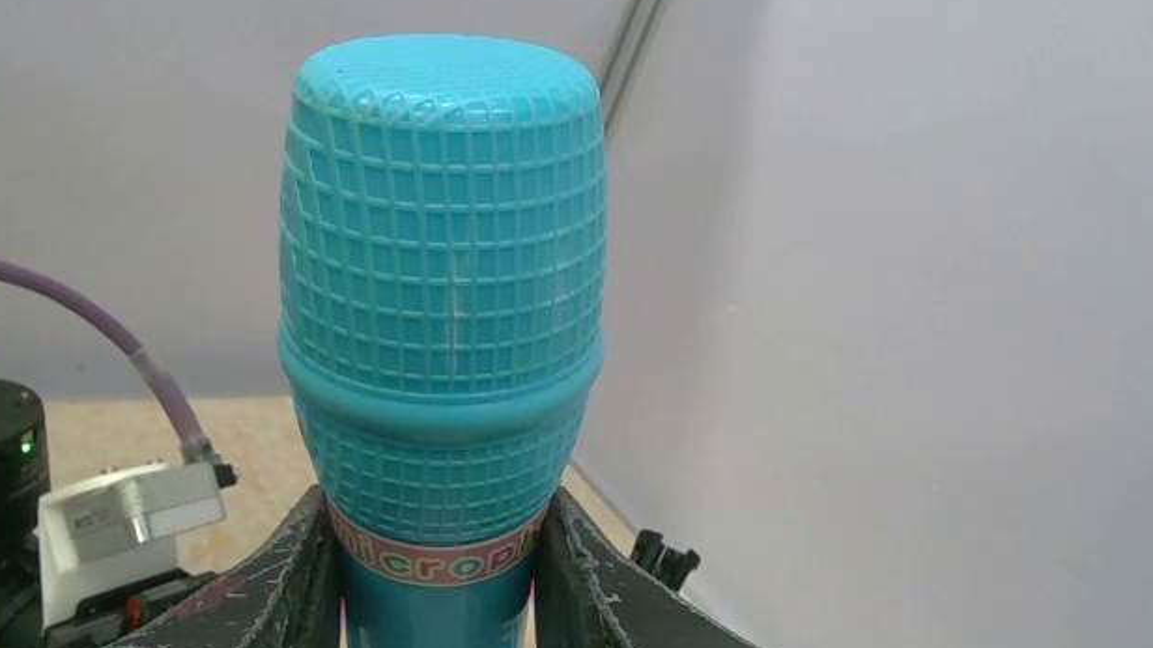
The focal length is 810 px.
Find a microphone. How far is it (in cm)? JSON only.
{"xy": [443, 157], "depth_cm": 8.3}
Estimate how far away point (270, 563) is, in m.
0.104
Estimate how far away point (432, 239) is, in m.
0.086
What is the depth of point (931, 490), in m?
0.664
